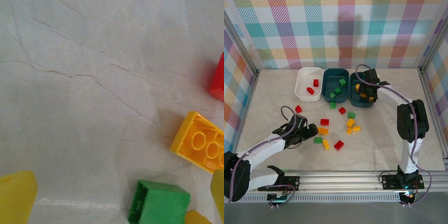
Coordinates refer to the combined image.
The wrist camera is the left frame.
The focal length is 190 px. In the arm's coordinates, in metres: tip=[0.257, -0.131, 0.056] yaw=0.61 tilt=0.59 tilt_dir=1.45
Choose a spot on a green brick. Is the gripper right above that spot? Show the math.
Green brick: at (161, 202)
Spot straight below the gripper: (99, 160)
Error right in the image: about 0.038 m
Error up in the image: about -0.031 m
Image right, in the arm's axes = (cos(yaw), sin(yaw)) = (cos(0.61), sin(0.61)) = (0.820, 0.573)
Image up, in the arm's axes = (-sin(yaw), cos(yaw)) = (-0.573, 0.820)
Move = error right * image right + error up * image up = 0.038 * (0.820, 0.573) + (-0.031) * (-0.573, 0.820) = (0.049, -0.004) m
Goal = tip + move = (0.257, -0.131) + (0.049, -0.004) = (0.306, -0.135) m
Length of the move = sqrt(0.049^2 + (-0.004)^2) = 0.049 m
Lined up (within 0.02 m)? 0.049 >= 0.02, so no
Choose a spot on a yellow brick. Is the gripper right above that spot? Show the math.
Yellow brick: at (208, 148)
Spot straight below the gripper: (99, 160)
Error right in the image: about 0.077 m
Error up in the image: about 0.004 m
Image right, in the arm's axes = (cos(yaw), sin(yaw)) = (cos(0.61), sin(0.61)) = (0.820, 0.573)
Image up, in the arm's axes = (-sin(yaw), cos(yaw)) = (-0.573, 0.820)
Move = error right * image right + error up * image up = 0.077 * (0.820, 0.573) + 0.004 * (-0.573, 0.820) = (0.061, 0.047) m
Goal = tip + move = (0.257, -0.131) + (0.061, 0.047) = (0.318, -0.084) m
Length of the move = sqrt(0.061^2 + 0.047^2) = 0.077 m
Lined up (within 0.02 m)? 0.077 >= 0.02, so no
